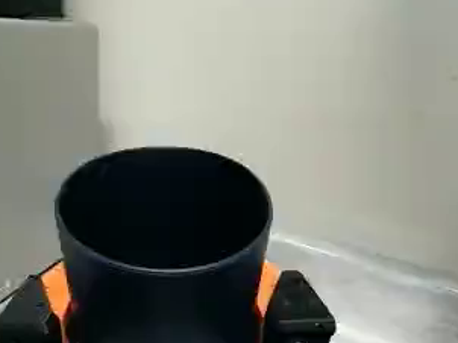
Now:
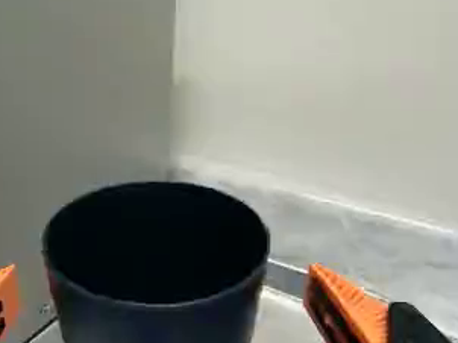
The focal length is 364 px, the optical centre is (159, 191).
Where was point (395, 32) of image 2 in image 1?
[239, 107]
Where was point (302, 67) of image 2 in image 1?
[188, 124]
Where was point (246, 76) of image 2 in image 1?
[154, 127]
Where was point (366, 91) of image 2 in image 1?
[227, 143]
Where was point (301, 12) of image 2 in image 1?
[185, 89]
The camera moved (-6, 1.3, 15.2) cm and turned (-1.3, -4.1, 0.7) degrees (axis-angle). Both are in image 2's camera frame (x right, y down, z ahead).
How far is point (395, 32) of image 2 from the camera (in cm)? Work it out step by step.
In image 1: (239, 107)
Lens distortion: small
Corrected for the turn = (239, 107) rotated by (1.3, 4.1, -0.7) degrees = (266, 95)
Parallax in x = 266 − 395 = -129 px
Pixels from centre = 266 − 159 = 107 px
Depth = (focal length × move right − pixels from centre × move ahead) ÷ parallax = (364 × (-6) − 107 × 15.2) ÷ (-129) = (-2184 − 1626.4) ÷ (-129) = -3810.4 ÷ (-129) = 29.5 cm
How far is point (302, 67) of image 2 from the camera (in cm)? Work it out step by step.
In image 1: (188, 124)
Lens distortion: small
Corrected for the turn = (188, 124) rotated by (1.3, 4.1, -0.7) degrees = (214, 114)
Parallax in x = 214 − 302 = -88 px
Pixels from centre = 214 − 159 = 55 px
Depth = (focal length × move right − pixels from centre × move ahead) ÷ parallax = (364 × (-6) − 55 × 15.2) ÷ (-88) = (-2184 − 836) ÷ (-88) = -3020 ÷ (-88) = 34.3 cm
